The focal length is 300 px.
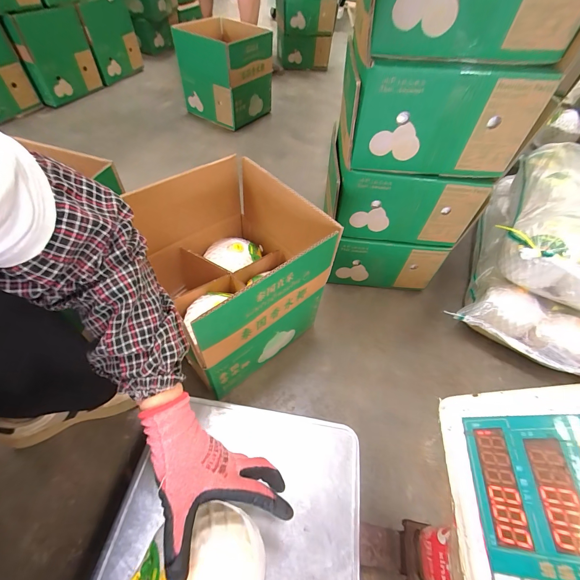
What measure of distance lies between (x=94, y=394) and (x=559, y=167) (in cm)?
110.0

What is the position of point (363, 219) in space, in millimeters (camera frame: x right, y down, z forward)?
(152, -146, 621)

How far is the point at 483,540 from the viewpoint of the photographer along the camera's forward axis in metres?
0.22

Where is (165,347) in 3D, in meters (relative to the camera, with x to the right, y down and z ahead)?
(-0.126, 0.058, 0.301)

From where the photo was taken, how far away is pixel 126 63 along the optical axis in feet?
4.62

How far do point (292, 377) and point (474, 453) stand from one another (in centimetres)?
40.8

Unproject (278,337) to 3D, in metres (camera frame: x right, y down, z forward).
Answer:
(-0.023, 0.093, 0.584)

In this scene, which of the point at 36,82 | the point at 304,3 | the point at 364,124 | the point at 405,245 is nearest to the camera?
the point at 364,124

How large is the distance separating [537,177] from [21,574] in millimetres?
1262

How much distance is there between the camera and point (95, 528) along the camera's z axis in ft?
1.51

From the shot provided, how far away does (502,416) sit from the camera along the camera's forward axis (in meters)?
0.26

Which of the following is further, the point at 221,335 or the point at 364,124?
the point at 364,124

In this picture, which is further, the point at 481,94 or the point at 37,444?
the point at 37,444

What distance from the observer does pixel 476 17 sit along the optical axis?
1.297 ft

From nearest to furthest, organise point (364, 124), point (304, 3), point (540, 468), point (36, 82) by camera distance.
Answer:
1. point (540, 468)
2. point (364, 124)
3. point (36, 82)
4. point (304, 3)

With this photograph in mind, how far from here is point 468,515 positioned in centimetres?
23.6

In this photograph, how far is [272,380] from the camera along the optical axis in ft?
2.05

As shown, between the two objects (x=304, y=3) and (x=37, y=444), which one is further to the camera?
(x=304, y=3)

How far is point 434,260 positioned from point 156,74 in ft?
5.50

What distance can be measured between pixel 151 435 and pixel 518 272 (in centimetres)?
72.2

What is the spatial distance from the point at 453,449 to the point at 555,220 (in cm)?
56.9

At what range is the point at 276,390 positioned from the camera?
612 millimetres

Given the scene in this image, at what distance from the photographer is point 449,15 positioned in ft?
1.28
